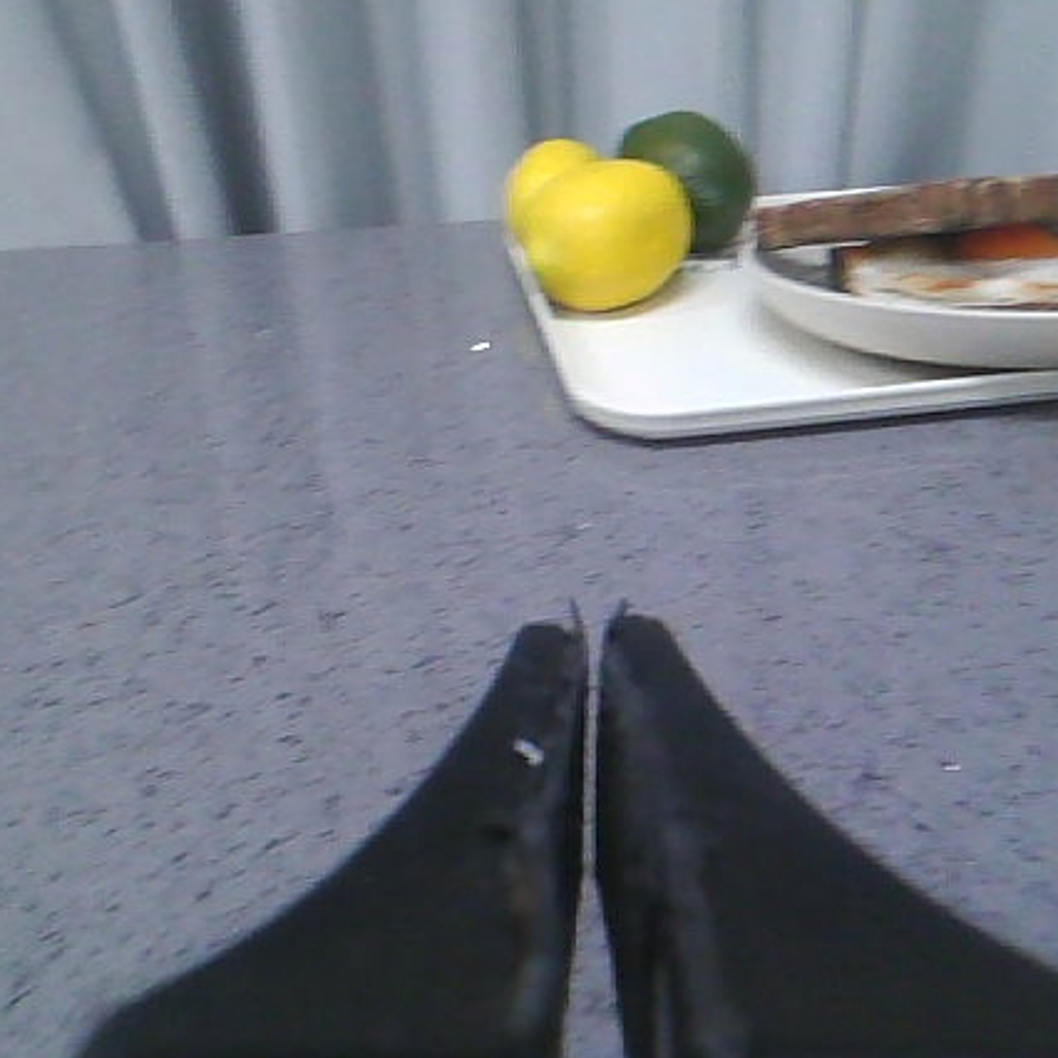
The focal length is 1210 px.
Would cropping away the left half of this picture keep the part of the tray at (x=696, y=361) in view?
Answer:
Yes
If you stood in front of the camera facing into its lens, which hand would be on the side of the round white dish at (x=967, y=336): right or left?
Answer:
Left
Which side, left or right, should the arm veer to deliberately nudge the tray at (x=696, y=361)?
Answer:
Right
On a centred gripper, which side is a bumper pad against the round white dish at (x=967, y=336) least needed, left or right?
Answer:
Left
